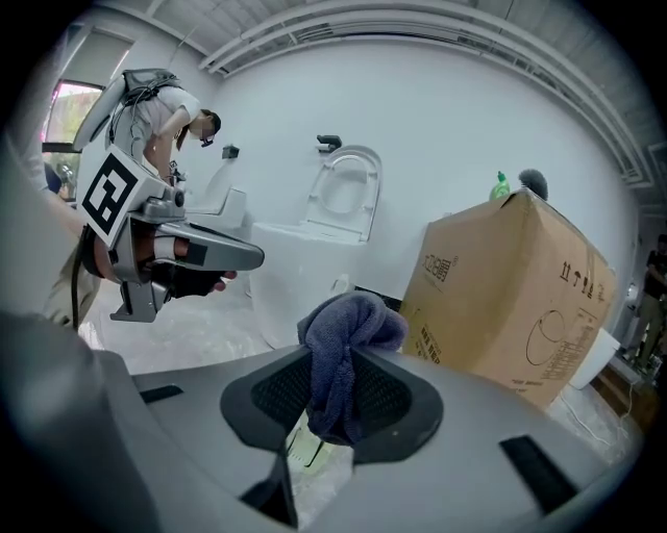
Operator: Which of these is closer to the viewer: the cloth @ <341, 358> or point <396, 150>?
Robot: That's the cloth @ <341, 358>.
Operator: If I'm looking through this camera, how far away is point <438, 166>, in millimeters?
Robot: Around 822 mm.
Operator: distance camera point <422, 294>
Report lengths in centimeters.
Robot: Looks like 65.6 cm.
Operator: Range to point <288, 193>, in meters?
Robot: About 1.168 m.
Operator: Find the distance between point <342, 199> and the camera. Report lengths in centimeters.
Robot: Maybe 82.0 cm.
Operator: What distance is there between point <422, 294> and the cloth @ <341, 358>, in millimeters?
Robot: 687 mm or so.
